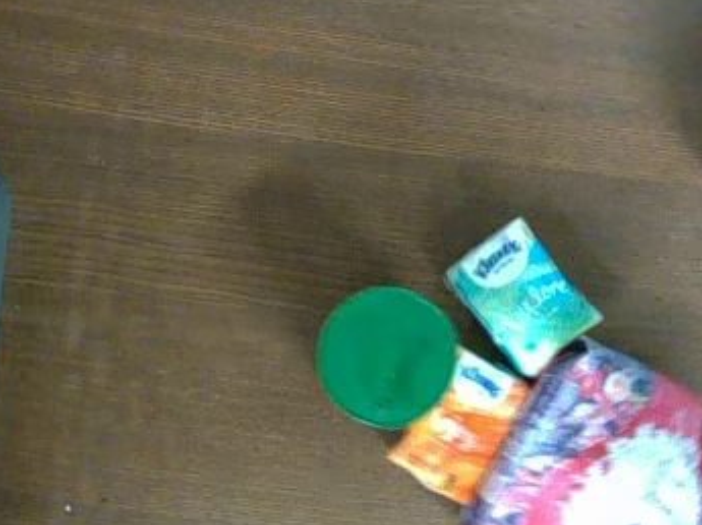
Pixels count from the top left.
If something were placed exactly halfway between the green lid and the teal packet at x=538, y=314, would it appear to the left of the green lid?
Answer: no
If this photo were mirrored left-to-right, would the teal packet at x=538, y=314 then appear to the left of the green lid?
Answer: yes
